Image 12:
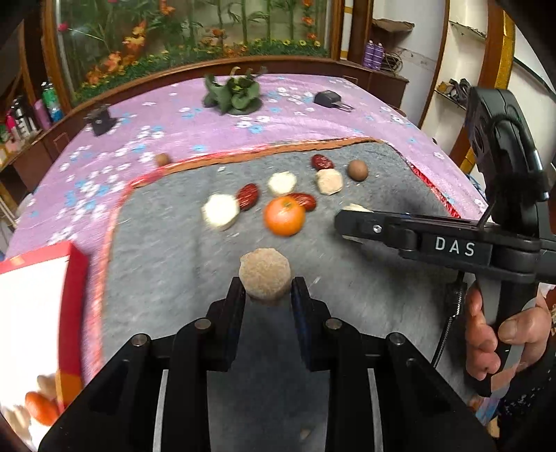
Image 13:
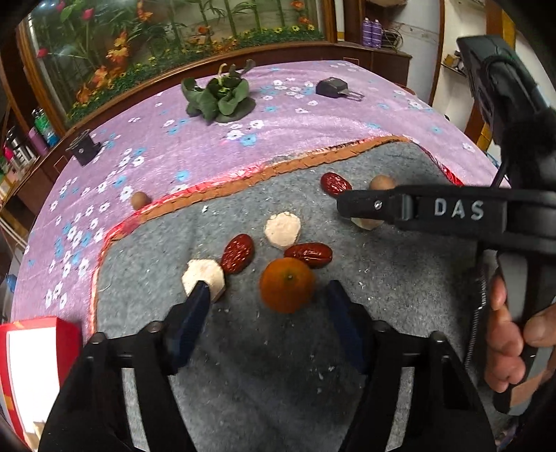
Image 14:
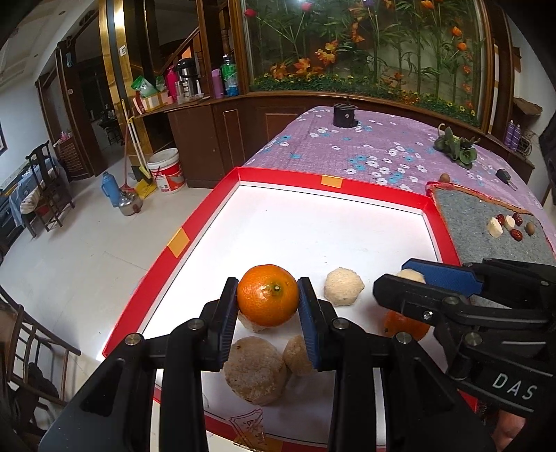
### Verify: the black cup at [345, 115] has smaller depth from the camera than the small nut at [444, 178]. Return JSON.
{"result": false}

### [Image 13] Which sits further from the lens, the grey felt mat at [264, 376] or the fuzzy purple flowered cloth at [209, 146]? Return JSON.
{"result": "fuzzy purple flowered cloth"}

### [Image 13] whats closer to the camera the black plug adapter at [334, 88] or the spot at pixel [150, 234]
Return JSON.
{"result": "spot at pixel [150, 234]"}

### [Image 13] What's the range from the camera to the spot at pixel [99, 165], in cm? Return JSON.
{"result_cm": 31.1}

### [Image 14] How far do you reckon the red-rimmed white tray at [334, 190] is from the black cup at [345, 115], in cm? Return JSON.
{"result_cm": 36.7}

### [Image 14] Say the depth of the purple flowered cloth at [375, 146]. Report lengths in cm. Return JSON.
{"result_cm": 40.8}

